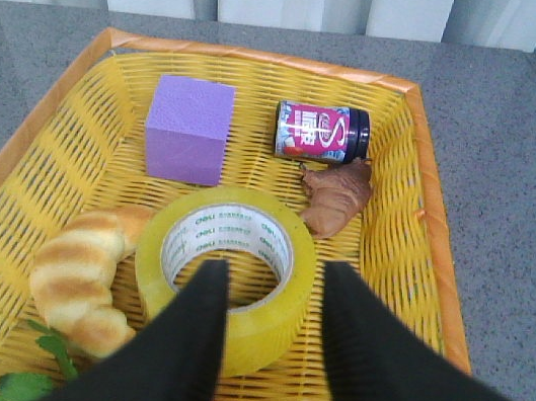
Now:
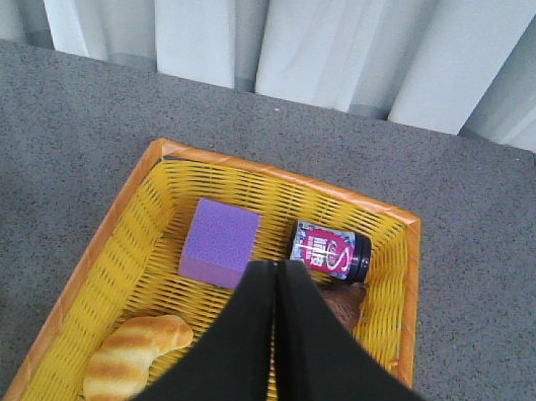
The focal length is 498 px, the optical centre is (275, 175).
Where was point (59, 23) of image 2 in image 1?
out of view
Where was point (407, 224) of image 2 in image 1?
[405, 91]
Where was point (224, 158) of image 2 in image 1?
[184, 44]
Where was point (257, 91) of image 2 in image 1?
[220, 19]
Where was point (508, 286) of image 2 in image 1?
[530, 162]
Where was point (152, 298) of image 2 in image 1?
[117, 200]
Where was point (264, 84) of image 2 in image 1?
[227, 8]
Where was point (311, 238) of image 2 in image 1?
[298, 112]
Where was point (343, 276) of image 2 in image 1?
[342, 154]
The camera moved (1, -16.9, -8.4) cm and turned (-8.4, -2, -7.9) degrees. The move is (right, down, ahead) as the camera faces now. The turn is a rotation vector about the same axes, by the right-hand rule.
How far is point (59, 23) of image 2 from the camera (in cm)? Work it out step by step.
Match in image 1: out of view, so can't triangulate
Depth ~ 61.3 cm
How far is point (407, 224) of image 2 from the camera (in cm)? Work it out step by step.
Match in image 1: (405, 91)
Lens distortion: small
Without the rotation = (405, 91) rotated by (8.4, 2, 7.9) degrees = (444, 33)
Shift in y = 33 - 224 = -191 px
Pixels from centre = 33 - 175 = -142 px
Depth = (focal length * move down - pixels from centre * move ahead) / shift = (498 * (-16.9) - (-142) * (-8.4)) / (-191) = (-8416.2 - 1192.8) / (-191) = -9609 / (-191) = 50.3 cm
